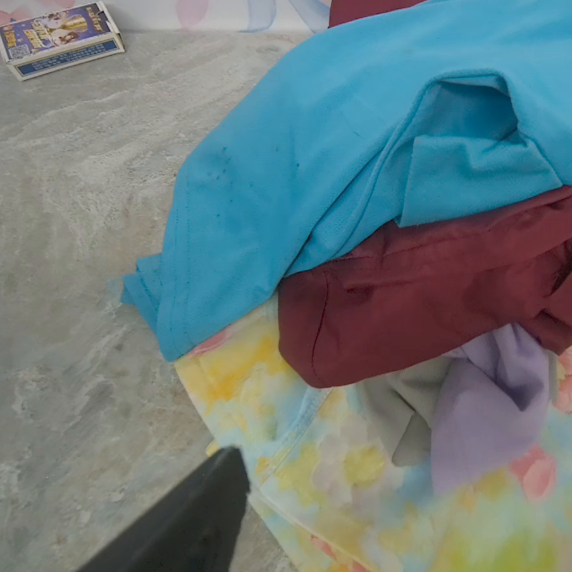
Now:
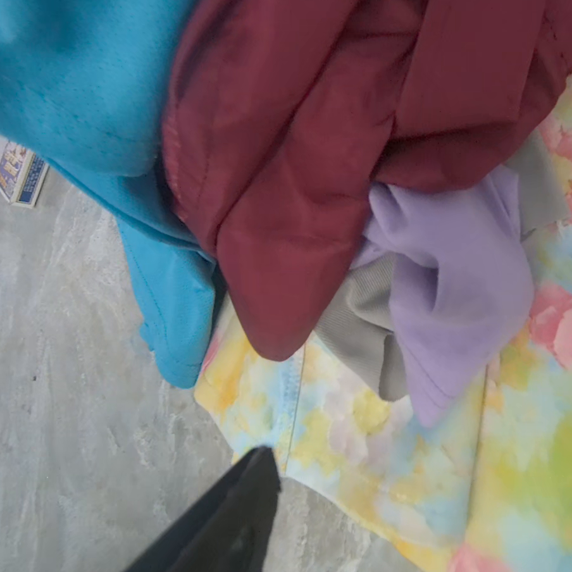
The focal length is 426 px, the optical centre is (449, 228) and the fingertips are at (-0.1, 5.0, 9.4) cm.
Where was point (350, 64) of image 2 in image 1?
[544, 262]
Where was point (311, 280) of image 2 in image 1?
[416, 347]
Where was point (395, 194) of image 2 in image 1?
[521, 334]
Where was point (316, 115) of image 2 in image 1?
[518, 273]
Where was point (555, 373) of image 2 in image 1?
[518, 499]
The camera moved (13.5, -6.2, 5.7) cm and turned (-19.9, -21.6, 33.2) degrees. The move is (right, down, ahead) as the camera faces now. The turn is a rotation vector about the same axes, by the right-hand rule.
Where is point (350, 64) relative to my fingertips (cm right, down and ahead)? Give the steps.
In image 1: (544, 262)
Lens distortion: small
Without the rotation = (544, 262) rotated by (19.9, 21.6, -33.2) degrees = (698, -18)
Disparity in x = 698 - 350 = 348 px
Pixels from centre = 698 - 449 = 249 px
Depth = (focal length × move right - pixels from centre × move ahead) / disparity = (426 × 13.5 - 249 × 5.7) / 348 = (5751 - 1419.3) / 348 = 4331.7 / 348 = 12.4 cm
Right of the camera ≈ -2.9 cm
Down from the camera ≈ -4.5 cm
From the fingertips = (right, down, depth) - fingertips = (-2.9, -4.5, 12.4) - (-0.1, 5.0, 9.4) = (-2.8, -9.5, 3.0) cm
Between the fingers? no
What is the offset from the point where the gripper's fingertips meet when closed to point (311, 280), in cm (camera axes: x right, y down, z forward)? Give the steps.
In image 1: (416, 347)
Lens distortion: small
Without the rotation = (416, 347) rotated by (19.9, 21.6, -33.2) degrees = (602, 156)
Disparity in x = 602 - 311 = 291 px
Pixels from centre = 602 - 449 = 153 px
Depth = (focal length × move right - pixels from centre × move ahead) / disparity = (426 × 13.5 - 153 × 5.7) / 291 = (5751 - 872.1) / 291 = 4878.9 / 291 = 16.8 cm
Right of the camera ≈ -5.4 cm
Down from the camera ≈ 1.9 cm
From the fingertips = (right, down, depth) - fingertips = (-5.4, 1.9, 16.8) - (-0.1, 5.0, 9.4) = (-5.3, -3.1, 7.4) cm
Between the fingers? no
